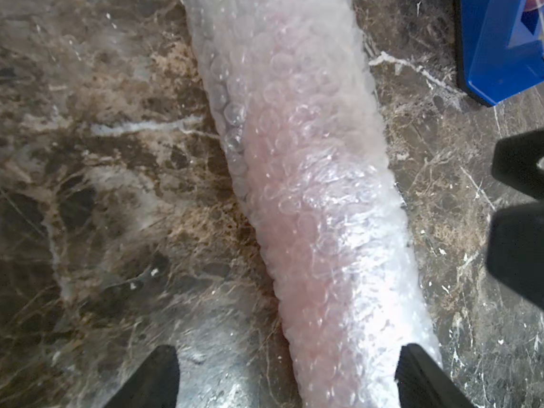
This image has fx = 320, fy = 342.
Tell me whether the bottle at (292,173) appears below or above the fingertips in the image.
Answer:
The bottle at (292,173) appears above the fingertips in the image.
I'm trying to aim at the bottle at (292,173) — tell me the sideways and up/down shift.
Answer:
Just 0.2cm to the right and 3.3cm up.
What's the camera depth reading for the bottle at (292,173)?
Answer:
12.7cm from the camera.
